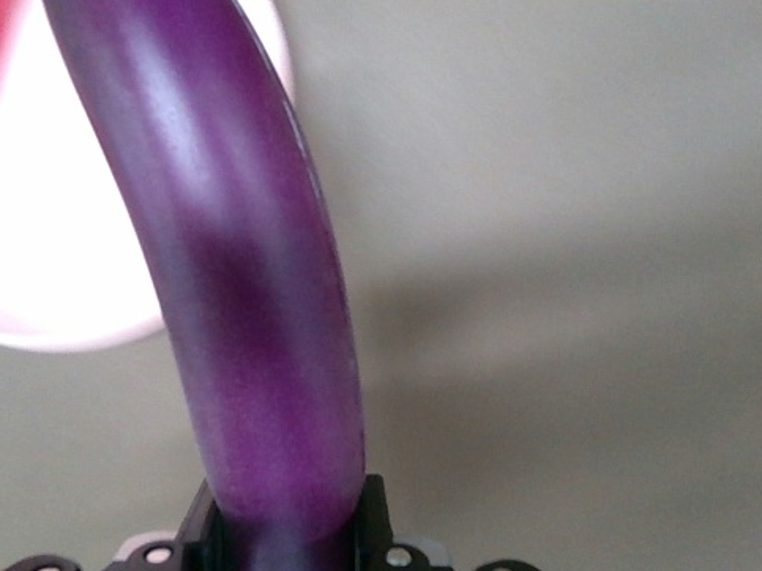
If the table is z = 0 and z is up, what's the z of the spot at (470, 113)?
It's 0 millimeters up.
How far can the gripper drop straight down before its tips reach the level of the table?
I'd estimate 110 millimeters.
